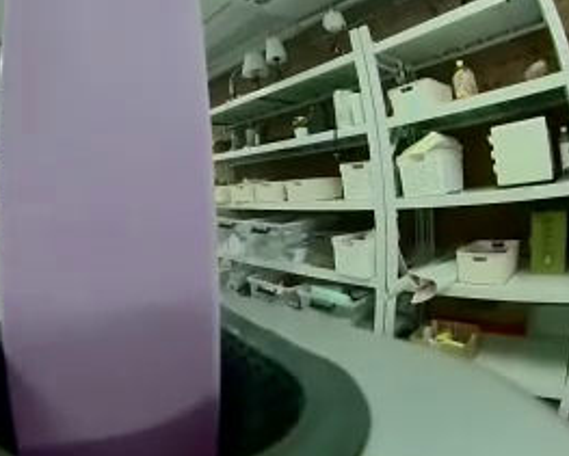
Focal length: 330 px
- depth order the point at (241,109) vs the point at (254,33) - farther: the point at (254,33)
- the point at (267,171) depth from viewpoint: 3.52 m
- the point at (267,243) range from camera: 2.62 m
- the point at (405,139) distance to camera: 2.20 m
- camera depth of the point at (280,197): 2.56 m
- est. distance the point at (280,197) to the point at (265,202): 0.15 m
